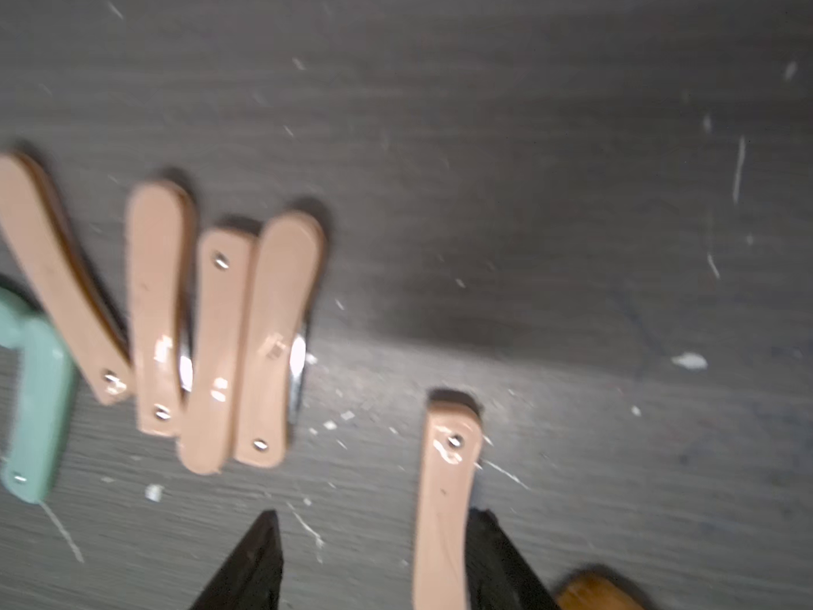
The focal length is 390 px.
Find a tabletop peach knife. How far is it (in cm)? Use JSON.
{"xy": [16, 188], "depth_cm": 15.4}
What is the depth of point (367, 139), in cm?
13.0
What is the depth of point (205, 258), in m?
0.15
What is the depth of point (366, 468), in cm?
16.3
